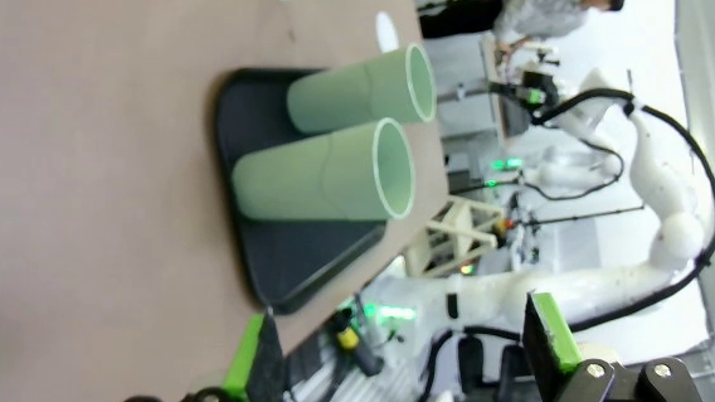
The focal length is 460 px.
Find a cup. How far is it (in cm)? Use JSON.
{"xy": [351, 174], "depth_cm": 36.4}
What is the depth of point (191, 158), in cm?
39.3
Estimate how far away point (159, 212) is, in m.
0.35
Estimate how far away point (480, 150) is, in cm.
263.2
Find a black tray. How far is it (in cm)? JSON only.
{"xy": [292, 257], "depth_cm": 50.5}
